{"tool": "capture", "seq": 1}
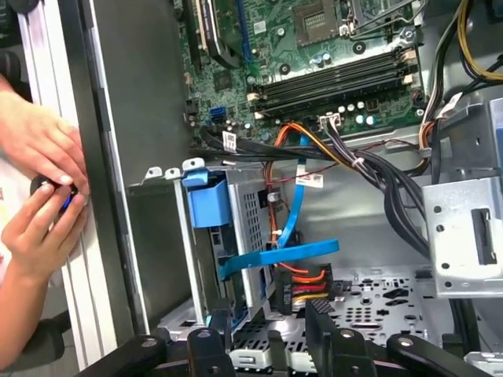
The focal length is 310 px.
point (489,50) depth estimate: 27.0 cm
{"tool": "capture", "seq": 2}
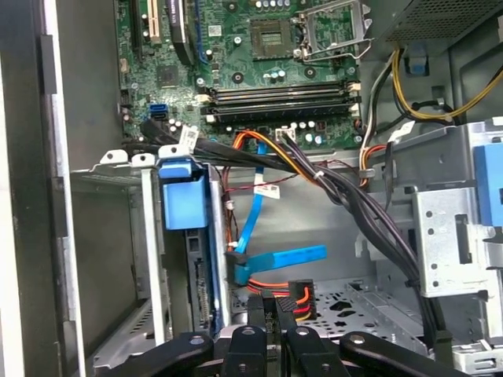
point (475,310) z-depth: 18.5 cm
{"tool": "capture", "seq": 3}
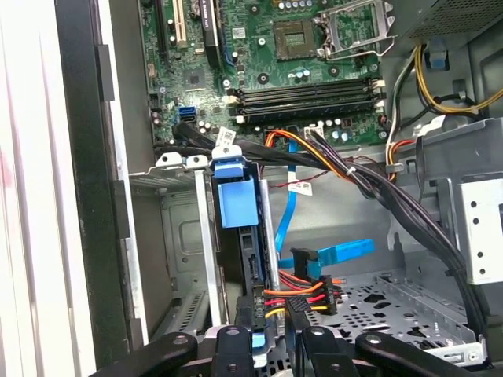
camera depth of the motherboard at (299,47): 32.5 cm
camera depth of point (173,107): 32.1 cm
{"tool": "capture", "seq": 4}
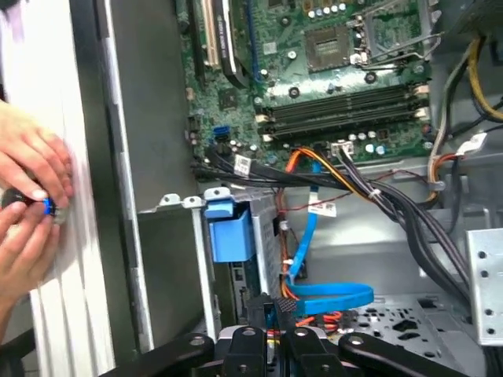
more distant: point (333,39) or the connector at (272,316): Point (333,39)
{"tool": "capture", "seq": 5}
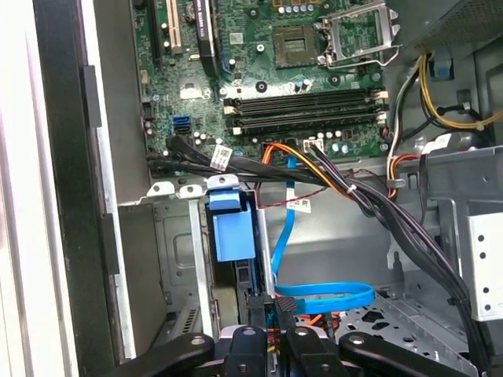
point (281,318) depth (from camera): 13.6 cm
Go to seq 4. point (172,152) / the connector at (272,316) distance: 19.8 cm
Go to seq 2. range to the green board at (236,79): 31.8 cm
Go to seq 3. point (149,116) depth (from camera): 30.8 cm
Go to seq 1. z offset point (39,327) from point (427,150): 34.3 cm
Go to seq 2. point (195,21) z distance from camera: 28.9 cm
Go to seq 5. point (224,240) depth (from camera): 17.2 cm
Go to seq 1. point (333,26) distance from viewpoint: 30.5 cm
